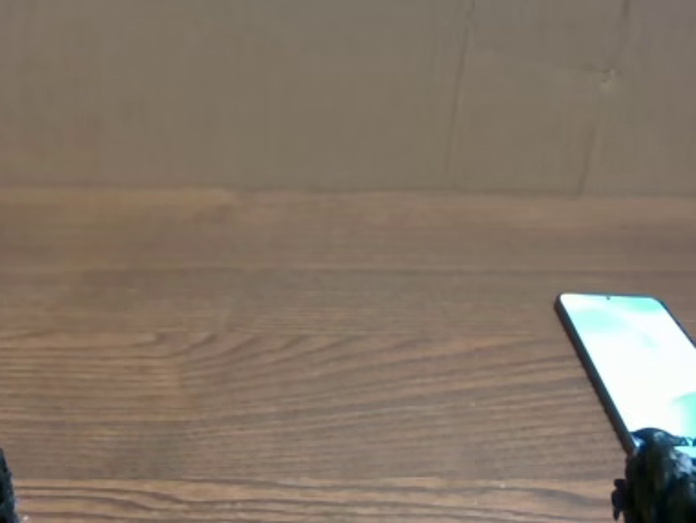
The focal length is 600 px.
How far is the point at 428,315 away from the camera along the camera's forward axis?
43.2 cm

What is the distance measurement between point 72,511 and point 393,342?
8.54 inches

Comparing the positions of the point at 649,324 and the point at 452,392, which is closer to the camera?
the point at 452,392

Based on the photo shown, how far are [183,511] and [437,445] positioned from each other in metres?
0.14

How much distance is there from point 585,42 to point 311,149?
278 millimetres

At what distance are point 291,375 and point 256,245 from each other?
0.560ft

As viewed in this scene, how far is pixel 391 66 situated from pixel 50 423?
1.409 ft

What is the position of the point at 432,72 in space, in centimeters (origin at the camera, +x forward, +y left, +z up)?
(58.0, -7.9, 18.1)

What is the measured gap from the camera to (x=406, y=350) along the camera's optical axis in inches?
15.59

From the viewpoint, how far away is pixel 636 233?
0.57 m

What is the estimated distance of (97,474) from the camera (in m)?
0.29

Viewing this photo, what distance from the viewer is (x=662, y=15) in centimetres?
57.4

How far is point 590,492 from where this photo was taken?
30.6cm

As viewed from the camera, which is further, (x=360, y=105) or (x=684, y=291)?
(x=360, y=105)

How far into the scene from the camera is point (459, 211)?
0.59 metres

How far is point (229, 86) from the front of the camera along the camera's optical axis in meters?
0.57

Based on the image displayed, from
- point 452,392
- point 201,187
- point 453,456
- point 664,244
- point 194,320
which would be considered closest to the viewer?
point 453,456

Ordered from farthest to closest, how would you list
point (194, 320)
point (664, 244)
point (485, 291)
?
point (664, 244), point (485, 291), point (194, 320)

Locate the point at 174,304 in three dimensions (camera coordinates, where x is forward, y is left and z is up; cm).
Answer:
(42.4, 12.7, -3.1)

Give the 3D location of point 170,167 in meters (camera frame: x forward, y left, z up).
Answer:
(0.601, 0.183, 0.097)

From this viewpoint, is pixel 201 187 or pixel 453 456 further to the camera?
pixel 201 187

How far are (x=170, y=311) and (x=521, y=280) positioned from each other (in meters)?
0.27

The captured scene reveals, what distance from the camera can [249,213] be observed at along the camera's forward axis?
56.2cm
